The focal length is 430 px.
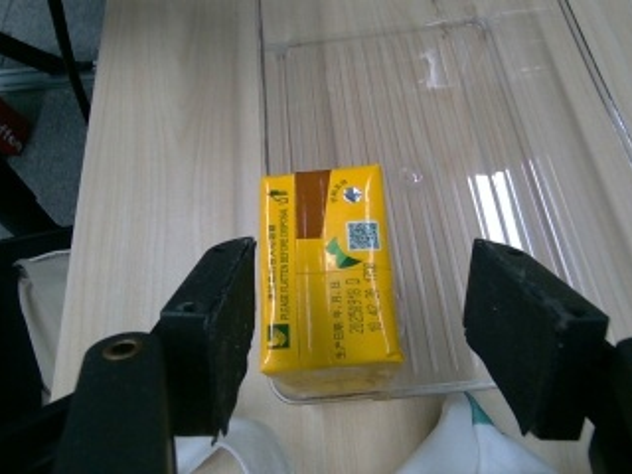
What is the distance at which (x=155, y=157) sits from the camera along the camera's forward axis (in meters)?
0.291

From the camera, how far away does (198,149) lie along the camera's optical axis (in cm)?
29.0

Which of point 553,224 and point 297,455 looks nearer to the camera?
point 297,455

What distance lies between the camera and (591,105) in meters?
0.275

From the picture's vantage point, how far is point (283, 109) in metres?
0.297

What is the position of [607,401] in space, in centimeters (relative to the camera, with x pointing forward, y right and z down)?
(6.6, 4.5, 2.6)

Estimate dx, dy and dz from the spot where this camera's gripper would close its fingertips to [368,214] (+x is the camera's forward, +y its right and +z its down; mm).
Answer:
(20, 6, -13)

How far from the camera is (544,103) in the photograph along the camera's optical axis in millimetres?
279

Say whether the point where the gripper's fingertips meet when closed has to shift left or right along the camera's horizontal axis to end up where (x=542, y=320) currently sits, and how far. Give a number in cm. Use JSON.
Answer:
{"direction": "right", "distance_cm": 2.8}

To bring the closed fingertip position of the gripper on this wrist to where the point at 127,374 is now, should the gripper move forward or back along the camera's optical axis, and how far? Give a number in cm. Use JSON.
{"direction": "back", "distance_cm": 5.4}

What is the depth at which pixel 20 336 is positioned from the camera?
336mm

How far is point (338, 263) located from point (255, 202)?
0.497 ft

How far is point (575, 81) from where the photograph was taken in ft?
0.931

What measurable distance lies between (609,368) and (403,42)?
0.295 m

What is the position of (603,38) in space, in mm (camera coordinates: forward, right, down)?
(298, 202, -140)

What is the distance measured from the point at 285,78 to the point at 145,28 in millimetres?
131

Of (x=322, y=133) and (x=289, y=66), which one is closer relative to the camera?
(x=322, y=133)

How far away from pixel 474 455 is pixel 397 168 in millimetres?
163

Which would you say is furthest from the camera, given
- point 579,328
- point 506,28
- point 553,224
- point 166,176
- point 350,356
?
point 506,28

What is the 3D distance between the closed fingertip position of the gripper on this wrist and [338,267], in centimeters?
1.5

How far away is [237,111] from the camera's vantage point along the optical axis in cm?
30.0

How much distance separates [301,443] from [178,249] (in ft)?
0.429

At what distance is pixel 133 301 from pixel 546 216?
245mm

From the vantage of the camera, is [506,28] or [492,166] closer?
[492,166]

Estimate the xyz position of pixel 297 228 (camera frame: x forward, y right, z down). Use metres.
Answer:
(0.133, -0.006, -0.003)

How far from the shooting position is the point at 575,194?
25.1 centimetres

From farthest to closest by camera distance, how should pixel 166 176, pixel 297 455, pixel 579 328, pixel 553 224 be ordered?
pixel 166 176 → pixel 553 224 → pixel 297 455 → pixel 579 328
